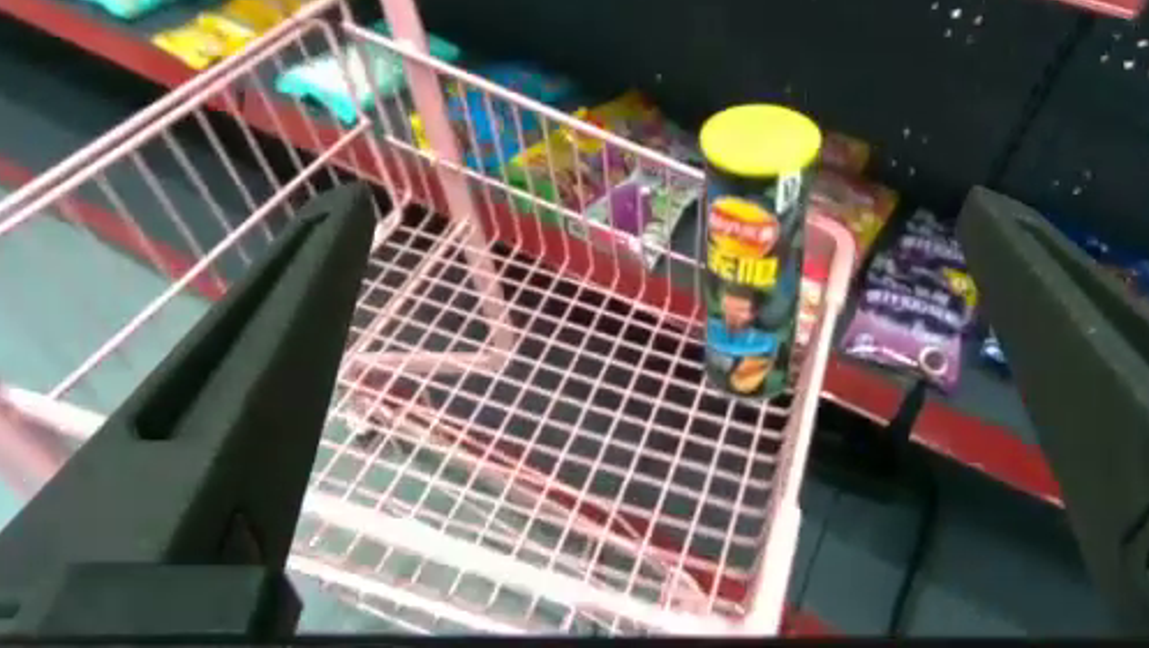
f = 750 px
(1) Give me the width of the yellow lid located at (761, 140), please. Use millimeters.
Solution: Approximately 70 mm
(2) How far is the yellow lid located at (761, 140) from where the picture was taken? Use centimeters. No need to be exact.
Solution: Approximately 44 cm
